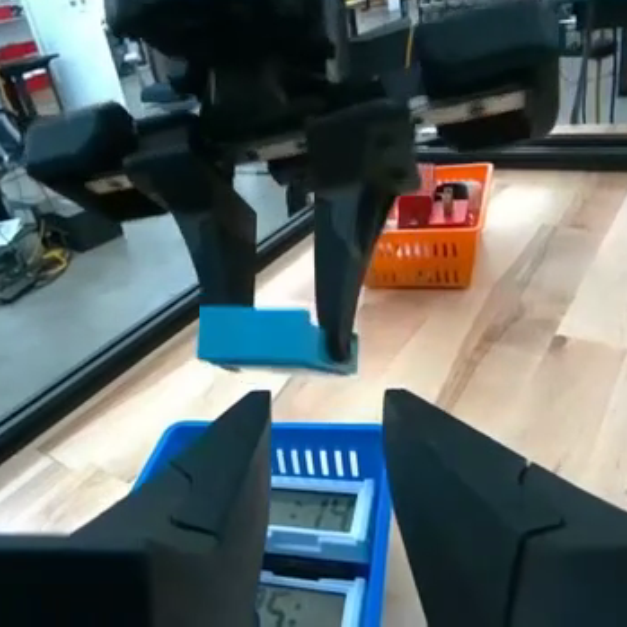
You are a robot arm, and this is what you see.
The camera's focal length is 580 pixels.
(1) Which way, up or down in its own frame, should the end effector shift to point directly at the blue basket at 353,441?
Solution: Down.
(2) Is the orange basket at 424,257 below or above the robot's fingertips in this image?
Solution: Above.
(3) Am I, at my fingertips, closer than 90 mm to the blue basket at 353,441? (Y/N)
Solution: N.
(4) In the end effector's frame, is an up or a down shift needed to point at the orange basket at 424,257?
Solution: Down.
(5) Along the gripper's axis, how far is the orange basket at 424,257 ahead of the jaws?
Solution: 34.6 cm.
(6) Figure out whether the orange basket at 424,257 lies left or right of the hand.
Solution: Right.
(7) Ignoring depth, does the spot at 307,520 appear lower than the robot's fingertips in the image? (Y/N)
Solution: Y.
